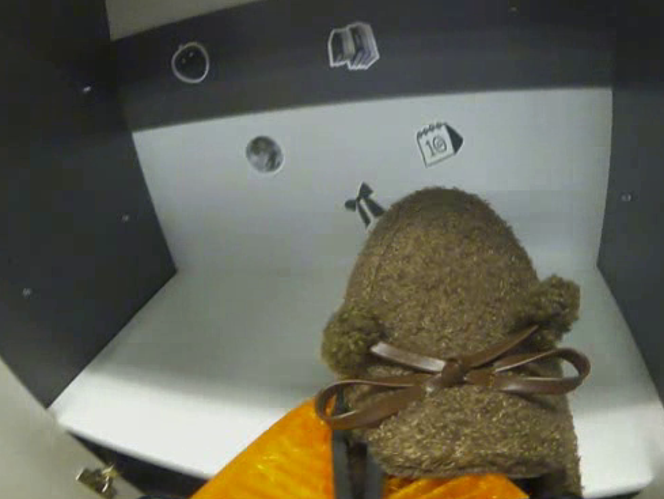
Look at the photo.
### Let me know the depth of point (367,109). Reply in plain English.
From the viewpoint of this photo, point (367,109) is 36.9 centimetres away.

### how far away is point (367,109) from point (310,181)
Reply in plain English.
The distance from point (310,181) to point (367,109) is 10.1 centimetres.

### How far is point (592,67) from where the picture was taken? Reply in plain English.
In this image, the depth of point (592,67) is roughly 29.4 centimetres.

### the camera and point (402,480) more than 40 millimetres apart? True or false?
true

